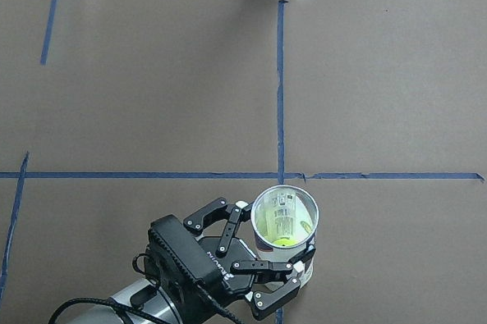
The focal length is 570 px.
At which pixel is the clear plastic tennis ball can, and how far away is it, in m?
(280, 214), 0.717 m
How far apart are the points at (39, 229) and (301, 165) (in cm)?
40.9
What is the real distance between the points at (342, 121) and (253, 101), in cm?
15.1
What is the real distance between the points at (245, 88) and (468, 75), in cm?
37.6
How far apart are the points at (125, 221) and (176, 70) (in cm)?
28.4
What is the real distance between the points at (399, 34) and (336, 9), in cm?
12.2
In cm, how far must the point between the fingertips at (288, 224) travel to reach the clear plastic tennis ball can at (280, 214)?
4.2
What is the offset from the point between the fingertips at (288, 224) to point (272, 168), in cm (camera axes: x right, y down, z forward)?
-2.8, -9.5, 22.4
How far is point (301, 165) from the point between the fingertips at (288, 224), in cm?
24.5
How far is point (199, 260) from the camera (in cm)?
52.9
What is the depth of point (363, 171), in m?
0.900
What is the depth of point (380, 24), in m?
1.004
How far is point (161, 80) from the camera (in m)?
0.954
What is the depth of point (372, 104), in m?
0.943
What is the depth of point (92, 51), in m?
0.975
